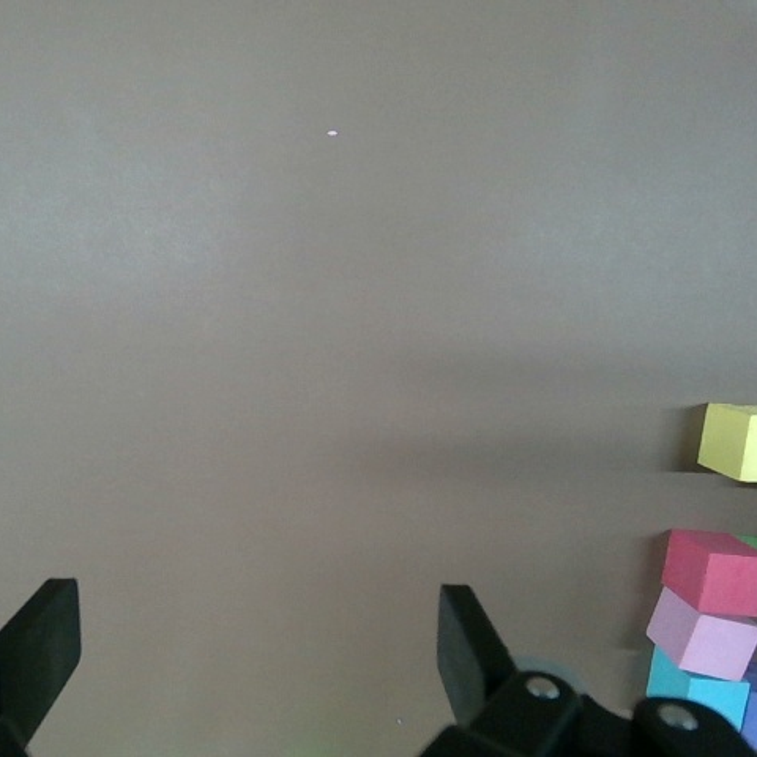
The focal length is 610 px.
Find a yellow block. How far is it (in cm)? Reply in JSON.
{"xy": [746, 442], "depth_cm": 54.7}
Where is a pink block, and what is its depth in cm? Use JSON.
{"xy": [708, 645], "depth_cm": 58.3}
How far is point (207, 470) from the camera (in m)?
0.615
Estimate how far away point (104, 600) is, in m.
0.638
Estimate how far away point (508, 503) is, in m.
0.620
